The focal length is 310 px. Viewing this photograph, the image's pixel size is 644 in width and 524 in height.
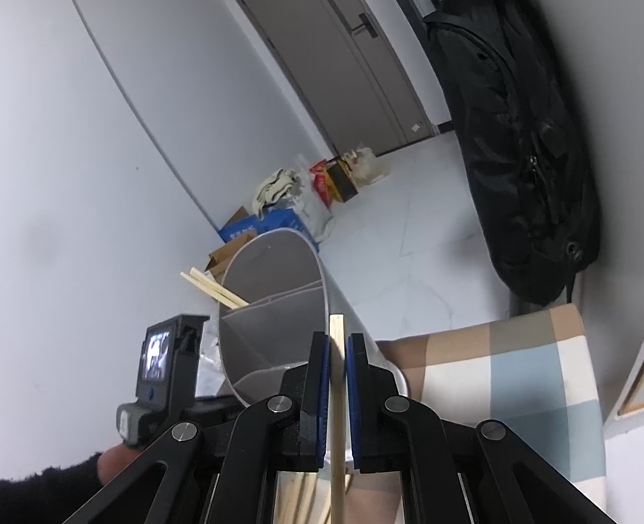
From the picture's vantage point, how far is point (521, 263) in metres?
0.352

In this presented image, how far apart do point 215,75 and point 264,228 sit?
1099 millimetres

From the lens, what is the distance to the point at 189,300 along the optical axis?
3.896ft

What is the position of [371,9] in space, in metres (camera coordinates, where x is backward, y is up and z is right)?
(-1.638, 1.776, 0.318)

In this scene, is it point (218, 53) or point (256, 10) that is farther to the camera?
point (256, 10)

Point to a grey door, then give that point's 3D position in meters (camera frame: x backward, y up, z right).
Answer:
[331, 47], at (-1.921, 1.600, 0.049)

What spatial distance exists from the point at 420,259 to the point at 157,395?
3.355ft

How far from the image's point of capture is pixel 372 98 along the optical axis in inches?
82.81

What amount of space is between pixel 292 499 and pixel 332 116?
250.0 centimetres

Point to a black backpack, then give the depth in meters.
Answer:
(518,137), 0.240 meters

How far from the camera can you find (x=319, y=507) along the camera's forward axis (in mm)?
203

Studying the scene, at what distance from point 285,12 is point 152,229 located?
1.939 meters

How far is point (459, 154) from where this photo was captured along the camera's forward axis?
5.311 feet

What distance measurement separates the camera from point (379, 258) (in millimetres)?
1249

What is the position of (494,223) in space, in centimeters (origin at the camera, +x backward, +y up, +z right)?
(-34.8, 4.8, 21.7)

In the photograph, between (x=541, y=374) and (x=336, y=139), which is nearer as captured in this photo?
(x=541, y=374)

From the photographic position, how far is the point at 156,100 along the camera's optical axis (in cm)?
120.6

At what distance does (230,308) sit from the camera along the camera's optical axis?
0.839 ft

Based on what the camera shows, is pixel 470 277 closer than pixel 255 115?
Yes
